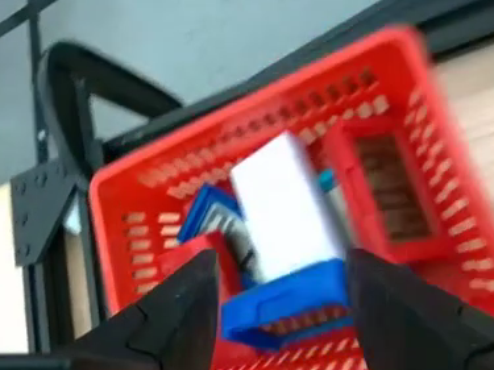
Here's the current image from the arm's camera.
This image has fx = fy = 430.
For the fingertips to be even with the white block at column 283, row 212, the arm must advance six centimetres.
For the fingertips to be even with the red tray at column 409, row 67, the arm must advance five centimetres.
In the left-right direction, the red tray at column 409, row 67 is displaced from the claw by four centimetres right.
